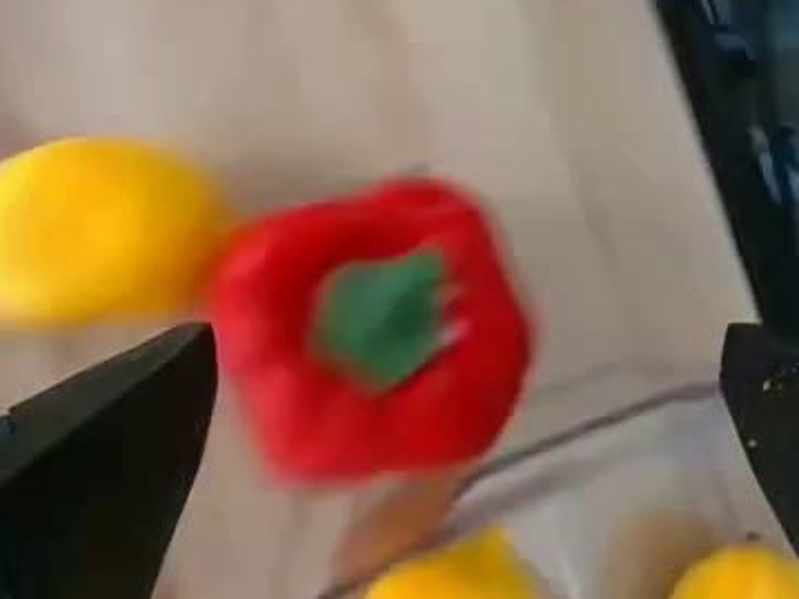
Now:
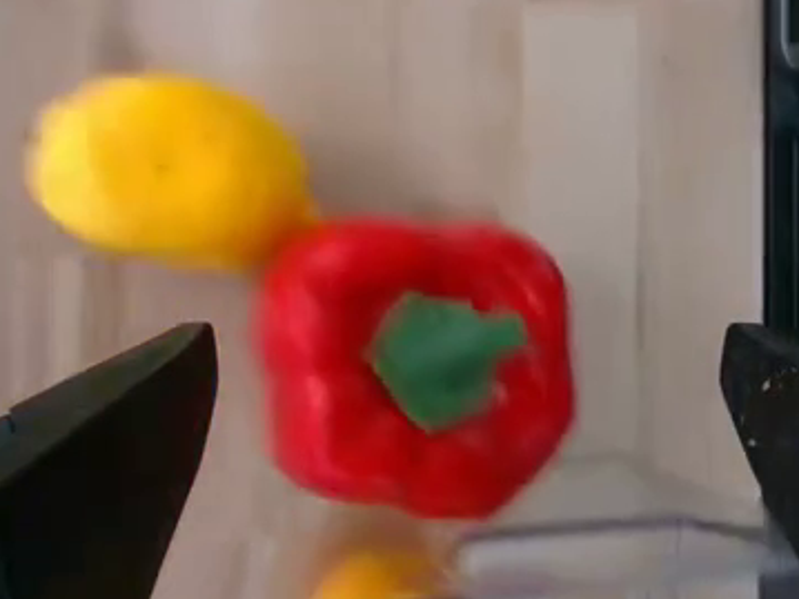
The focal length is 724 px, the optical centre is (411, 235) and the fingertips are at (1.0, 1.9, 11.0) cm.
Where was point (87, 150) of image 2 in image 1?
out of view
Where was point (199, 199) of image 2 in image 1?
[116, 249]
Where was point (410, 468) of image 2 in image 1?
[385, 428]
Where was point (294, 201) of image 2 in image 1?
[208, 221]
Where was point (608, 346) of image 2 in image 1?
[568, 262]
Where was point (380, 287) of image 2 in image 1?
[304, 272]
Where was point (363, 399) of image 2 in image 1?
[319, 378]
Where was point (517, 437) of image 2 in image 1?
[484, 366]
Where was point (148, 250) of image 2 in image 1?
[82, 311]
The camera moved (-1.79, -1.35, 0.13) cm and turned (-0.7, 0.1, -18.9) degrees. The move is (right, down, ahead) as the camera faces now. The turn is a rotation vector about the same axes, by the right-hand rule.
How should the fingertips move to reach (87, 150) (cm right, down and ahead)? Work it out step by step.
Match in image 1: out of view, so can't triangulate
Depth by eye ≈ 16.9 cm
Right of the camera = (x - centre x) · depth / focal length = (87 - 411) · 16.9 / 724 = -7.6 cm
Down from the camera = (y - centre y) · depth / focal length = (150 - 235) · 16.9 / 724 = -2.0 cm
Offset = (right, down, depth) - fingertips = (-7.6, -2.0, 16.9) - (1.0, 1.9, 11.0) = (-8.6, -3.9, 5.9) cm
If I closed now, would that point be between the fingertips? no
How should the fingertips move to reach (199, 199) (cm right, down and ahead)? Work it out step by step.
Match in image 1: (116, 249)
Lens distortion: small
With the camera's turn undone = (116, 249) rotated by (0.7, -0.1, 18.9) degrees = (127, 144)
Shift in x = 127 - 199 = -72 px
Pixels from centre = 127 - 411 = -284 px
Depth = (focal length · move right - pixels from centre · move ahead) / shift = (724 · (-1.79) - (-284) · 0.13) / (-72) = (-1295.96 - (-36.92)) / (-72) = -1259.04 / (-72) = 17.5 cm
Right of the camera = (x - centre x) · depth / focal length = (199 - 411) · 17.5 / 724 = -5.1 cm
Down from the camera = (y - centre y) · depth / focal length = (199 - 235) · 17.5 / 724 = -0.9 cm
Offset = (right, down, depth) - fingertips = (-5.1, -0.9, 17.5) - (1.0, 1.9, 11.0) = (-6.1, -2.8, 6.5) cm
If I closed now, would that point be between the fingertips? no
